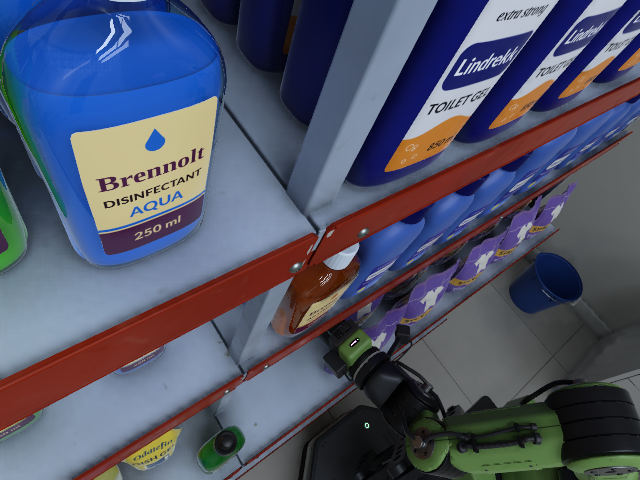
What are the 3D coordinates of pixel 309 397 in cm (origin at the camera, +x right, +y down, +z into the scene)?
(-2.2, 33.1, 90.5)

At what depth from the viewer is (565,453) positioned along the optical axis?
1.534ft

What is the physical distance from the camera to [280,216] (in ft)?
0.872

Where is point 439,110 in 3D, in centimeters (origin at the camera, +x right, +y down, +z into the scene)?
(6.9, -7.4, 24.7)

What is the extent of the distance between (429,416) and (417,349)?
152.3 centimetres

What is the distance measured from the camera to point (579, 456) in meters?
0.452

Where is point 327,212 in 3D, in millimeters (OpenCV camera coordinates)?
(5, -18, 278)

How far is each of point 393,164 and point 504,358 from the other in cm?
219.2

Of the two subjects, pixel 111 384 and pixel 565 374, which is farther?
pixel 565 374

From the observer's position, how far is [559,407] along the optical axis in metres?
0.486

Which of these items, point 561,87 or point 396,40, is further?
point 561,87

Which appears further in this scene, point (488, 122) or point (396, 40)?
point (488, 122)

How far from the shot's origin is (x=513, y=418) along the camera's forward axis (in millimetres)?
511

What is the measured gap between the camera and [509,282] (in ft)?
8.051

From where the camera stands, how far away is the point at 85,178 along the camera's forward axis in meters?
0.153

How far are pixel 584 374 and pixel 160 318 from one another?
93.35 inches

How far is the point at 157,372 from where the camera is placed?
51.4 cm

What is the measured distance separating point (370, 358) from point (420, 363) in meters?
1.477

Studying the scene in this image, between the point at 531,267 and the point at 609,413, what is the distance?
1.970 meters

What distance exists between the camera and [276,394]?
88.9 centimetres

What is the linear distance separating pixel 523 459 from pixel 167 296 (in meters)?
0.473

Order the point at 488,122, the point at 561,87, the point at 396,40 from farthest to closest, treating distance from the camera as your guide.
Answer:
the point at 561,87 > the point at 488,122 > the point at 396,40

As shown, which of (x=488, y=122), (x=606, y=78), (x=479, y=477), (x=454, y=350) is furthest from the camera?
(x=454, y=350)
